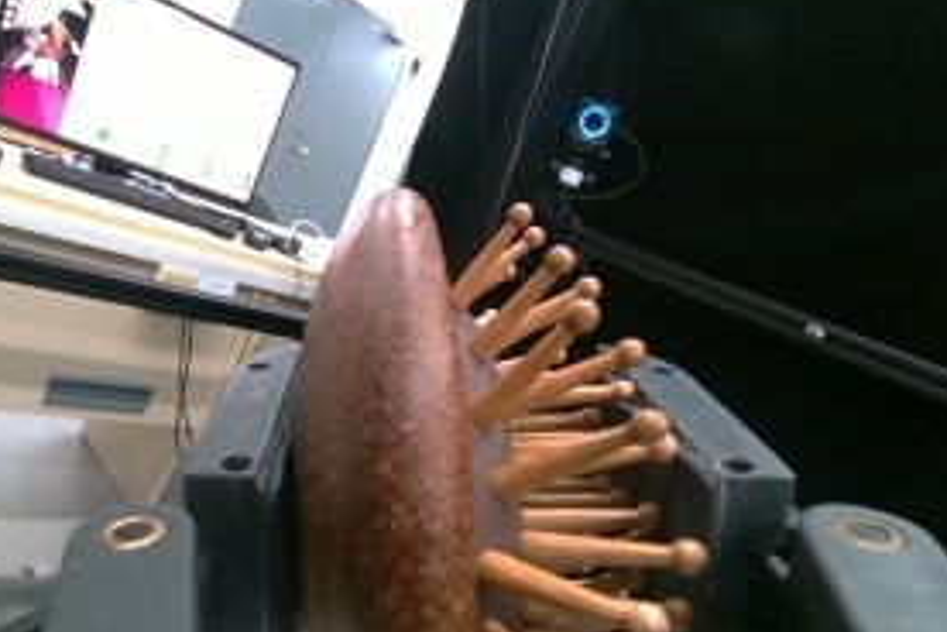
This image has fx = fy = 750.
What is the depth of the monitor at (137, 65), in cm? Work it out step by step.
Real size ≈ 36.4 cm
Opposite edges: (98, 164), (164, 1)
Apparent size = √((164 - 98)² + (164 - 1)²) = 176 px
Distance = focal length × real size / apparent size = 750 × 36.4 / 176 = 155.1 cm
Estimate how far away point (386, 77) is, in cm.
538.9
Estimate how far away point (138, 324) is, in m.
1.452
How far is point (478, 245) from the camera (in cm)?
141.3
